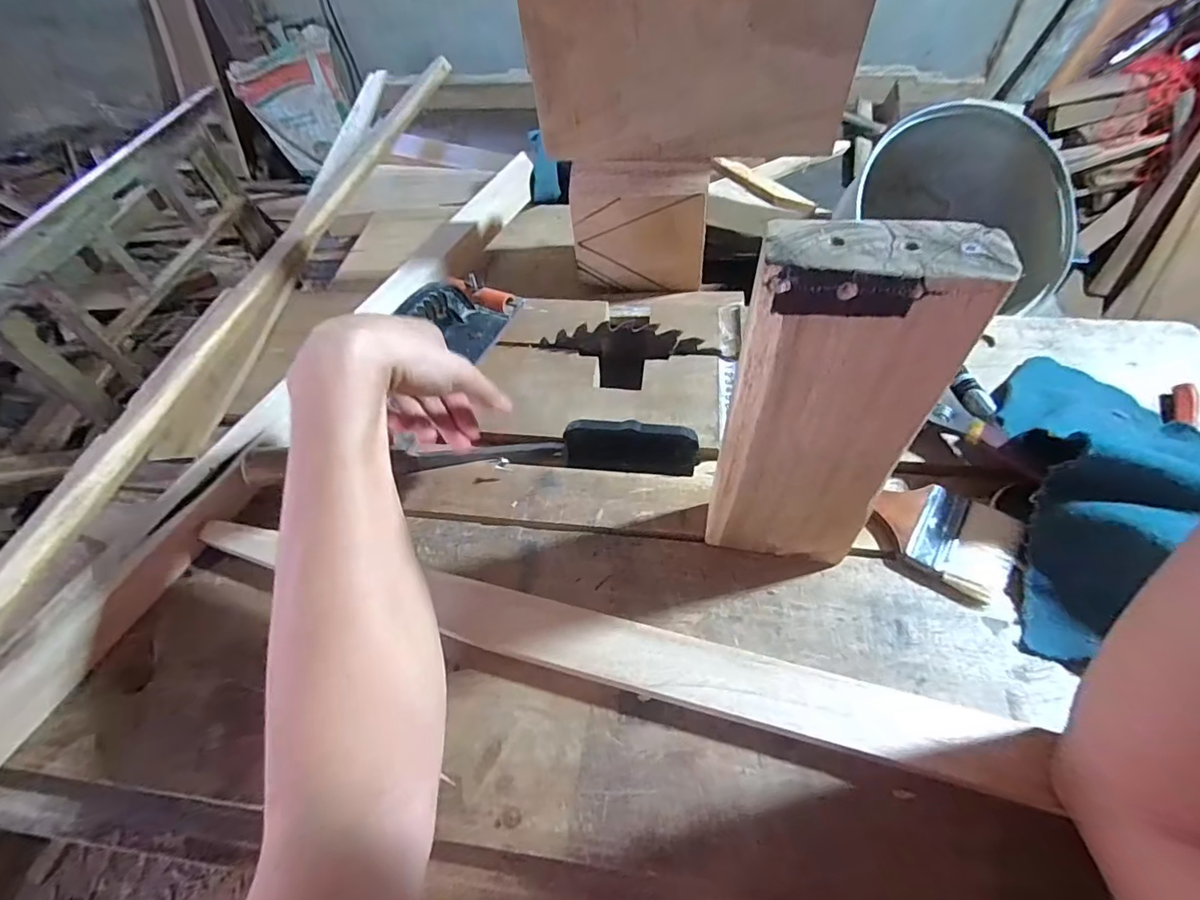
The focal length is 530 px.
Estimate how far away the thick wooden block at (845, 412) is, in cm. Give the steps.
Edge pixels: (897, 220), (829, 563)
Real size ~ 20.6 cm
Apparent size = sqrt((897 - 829)**2 + (563 - 220)**2) = 350 px
Distance = focal length * real size / apparent size = 530 * 20.6 / 350 = 31.2 cm
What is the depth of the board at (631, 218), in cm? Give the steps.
Edge pixels: (571, 225), (706, 225)
Real size ~ 14.3 cm
Apparent size = 706 - 571 = 135 px
Distance = focal length * real size / apparent size = 530 * 14.3 / 135 = 56.1 cm
